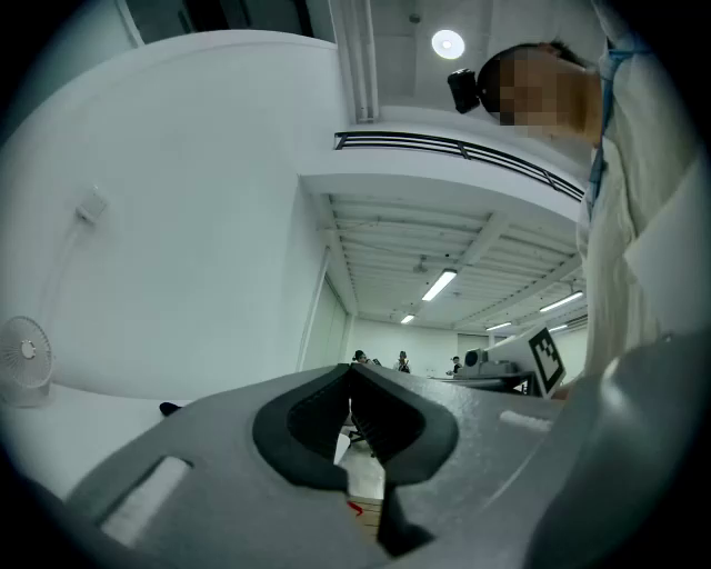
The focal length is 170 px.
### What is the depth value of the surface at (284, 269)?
1359 mm

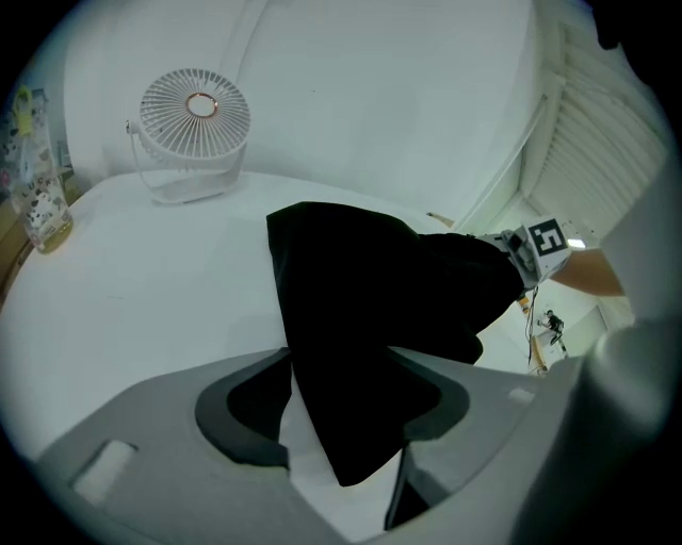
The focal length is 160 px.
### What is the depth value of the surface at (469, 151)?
630 mm

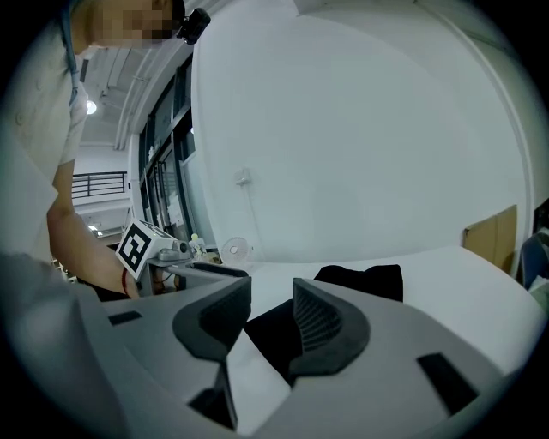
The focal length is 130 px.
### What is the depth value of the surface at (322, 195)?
554 mm

